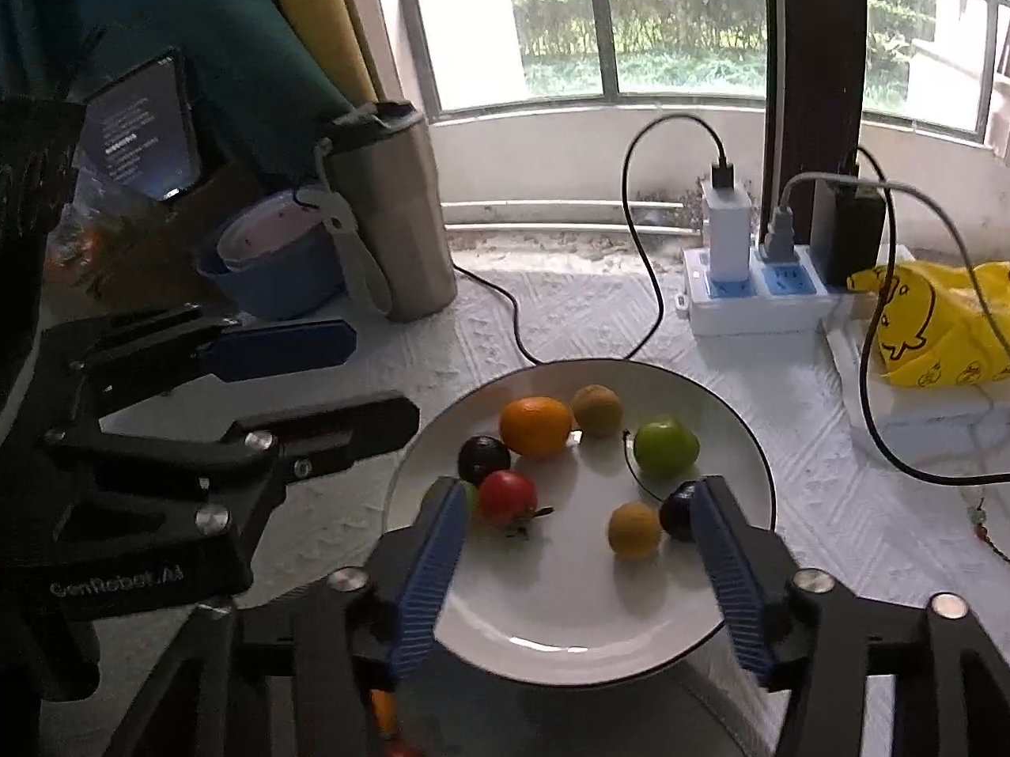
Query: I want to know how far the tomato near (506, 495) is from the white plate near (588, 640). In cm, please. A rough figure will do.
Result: 7 cm
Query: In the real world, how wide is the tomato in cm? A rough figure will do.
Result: 3 cm
